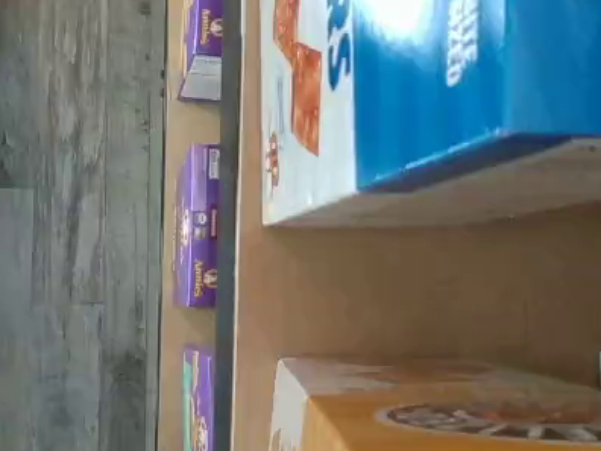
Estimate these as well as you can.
Q: For this photo, is point column 125, row 381 or point column 439, row 193 closer to the camera? Return JSON.
A: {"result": "point column 439, row 193"}
Q: i need the depth for point column 22, row 29
(in centimetres) Return JSON.
A: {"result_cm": 101.7}
Q: Checking: how far is point column 258, row 100 from my camera right now in centimetres? Return JSON.
A: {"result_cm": 32.5}
Q: Range to point column 53, row 442 in centimetres? Return JSON.
A: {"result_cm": 99.0}
Q: Taking depth into account, what's the distance between point column 125, row 381 and point column 22, row 29 in centimetres? Return JSON.
A: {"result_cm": 40.4}
Q: How far is point column 116, row 299 from where the picture was taken in centimetres? Return JSON.
A: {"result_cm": 101.4}
Q: Point column 25, row 249 is how far from the camera in centimetres? Return JSON.
A: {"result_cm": 100.0}
Q: Give the 3D distance separating point column 258, row 100 and point column 116, row 299. (in centimetres) Return JSON.
A: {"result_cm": 72.5}
